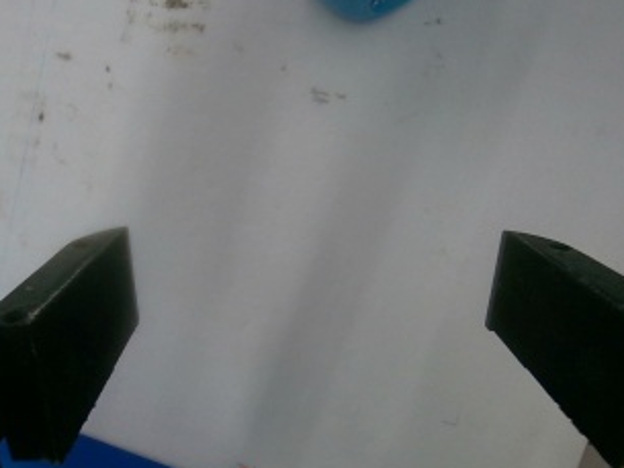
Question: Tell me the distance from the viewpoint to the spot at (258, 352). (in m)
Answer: 0.214 m

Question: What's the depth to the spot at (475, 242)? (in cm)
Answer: 20.9 cm

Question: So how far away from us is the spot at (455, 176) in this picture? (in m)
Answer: 0.207 m

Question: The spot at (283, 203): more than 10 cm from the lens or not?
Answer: yes

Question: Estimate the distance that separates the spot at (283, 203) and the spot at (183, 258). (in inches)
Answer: 2.2 in

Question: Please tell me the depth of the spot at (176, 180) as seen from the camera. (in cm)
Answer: 20.9 cm

